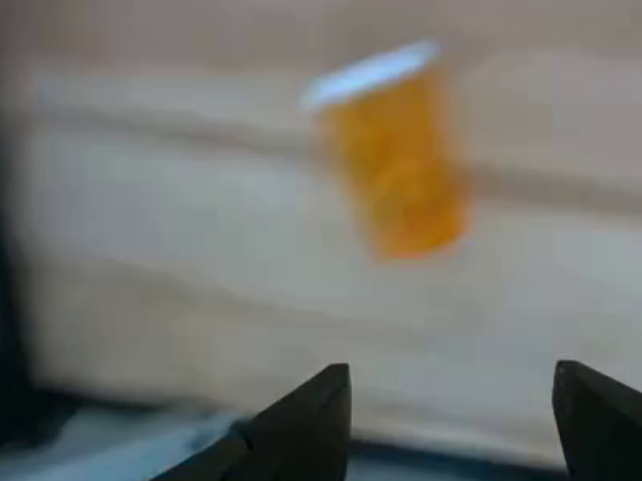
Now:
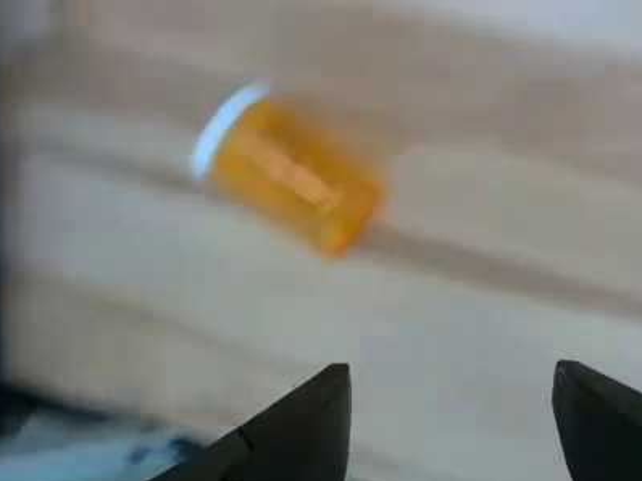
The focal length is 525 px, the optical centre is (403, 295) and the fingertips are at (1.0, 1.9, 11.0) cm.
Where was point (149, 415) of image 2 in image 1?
[205, 401]
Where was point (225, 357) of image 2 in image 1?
[279, 328]
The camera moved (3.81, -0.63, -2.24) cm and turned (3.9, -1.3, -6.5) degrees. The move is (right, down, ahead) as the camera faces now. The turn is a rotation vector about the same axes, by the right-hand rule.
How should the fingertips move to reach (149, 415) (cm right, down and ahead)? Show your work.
Match in image 1: (205, 401)
Lens distortion: small
Corrected for the turn = (205, 401) rotated by (-3.9, 1.3, 6.5) degrees = (203, 415)
Disparity in x = 203 - 149 = 54 px
Pixels from centre = 203 - 403 = -200 px
Depth = (focal length * move right - pixels from centre * move ahead) / disparity = (525 * 3.81 - (-200) * (-2.24)) / 54 = (2000.25 - 448) / 54 = 1552.25 / 54 = 28.7 cm
Right of the camera: about -14.1 cm
Down from the camera: about 6.6 cm
Offset = (right, down, depth) - fingertips = (-14.1, 6.6, 28.7) - (1.0, 1.9, 11.0) = (-15.1, 4.7, 17.7) cm
Is that point where the fingertips would close? no
